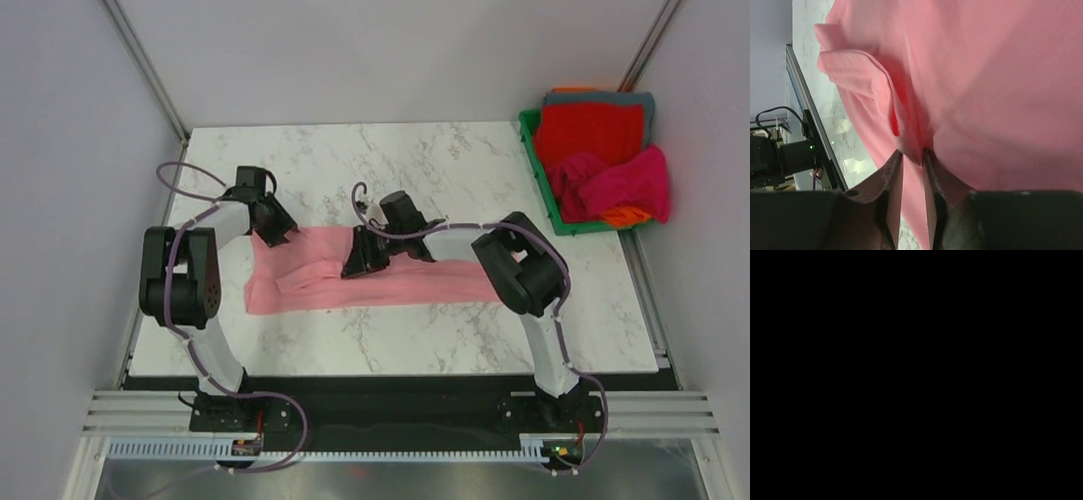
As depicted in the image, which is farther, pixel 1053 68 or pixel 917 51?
pixel 917 51

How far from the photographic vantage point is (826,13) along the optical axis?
0.278 metres

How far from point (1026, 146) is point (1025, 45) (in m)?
0.046

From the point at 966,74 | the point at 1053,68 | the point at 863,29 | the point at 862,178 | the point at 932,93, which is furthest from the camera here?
the point at 862,178

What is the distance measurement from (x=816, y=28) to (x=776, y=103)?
0.557 meters

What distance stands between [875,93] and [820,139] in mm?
292

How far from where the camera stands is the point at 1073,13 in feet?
0.248

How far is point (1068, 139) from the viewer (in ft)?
0.273

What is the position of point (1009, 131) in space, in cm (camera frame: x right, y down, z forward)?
(4.6, 0.3, 10.0)

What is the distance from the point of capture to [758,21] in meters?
0.465

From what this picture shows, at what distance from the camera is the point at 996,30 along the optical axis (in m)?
0.097

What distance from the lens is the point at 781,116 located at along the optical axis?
2.278ft

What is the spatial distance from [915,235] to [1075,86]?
0.162 meters

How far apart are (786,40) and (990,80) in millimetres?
599

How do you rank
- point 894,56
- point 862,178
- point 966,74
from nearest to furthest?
1. point 966,74
2. point 894,56
3. point 862,178

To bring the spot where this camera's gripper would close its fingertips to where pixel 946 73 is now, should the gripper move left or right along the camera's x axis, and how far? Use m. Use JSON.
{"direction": "right", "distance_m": 0.020}

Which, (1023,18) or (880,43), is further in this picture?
(880,43)

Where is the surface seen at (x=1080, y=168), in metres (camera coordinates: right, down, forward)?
(0.067, 0.018, 0.082)

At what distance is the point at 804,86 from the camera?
18.49 inches

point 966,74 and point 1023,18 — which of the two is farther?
point 966,74

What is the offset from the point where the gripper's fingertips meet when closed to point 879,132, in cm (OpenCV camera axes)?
(-3.3, -1.4, 4.8)

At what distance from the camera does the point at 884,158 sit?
197 mm

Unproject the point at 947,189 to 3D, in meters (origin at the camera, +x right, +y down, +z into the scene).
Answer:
(0.013, 0.025, 0.078)

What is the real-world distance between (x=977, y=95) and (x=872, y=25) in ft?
0.416

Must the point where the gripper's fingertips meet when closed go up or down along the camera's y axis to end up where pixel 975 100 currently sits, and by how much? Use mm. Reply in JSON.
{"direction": "up", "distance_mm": 34}

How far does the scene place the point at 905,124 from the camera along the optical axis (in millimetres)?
147

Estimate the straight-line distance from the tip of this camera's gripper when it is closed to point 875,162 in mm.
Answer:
77
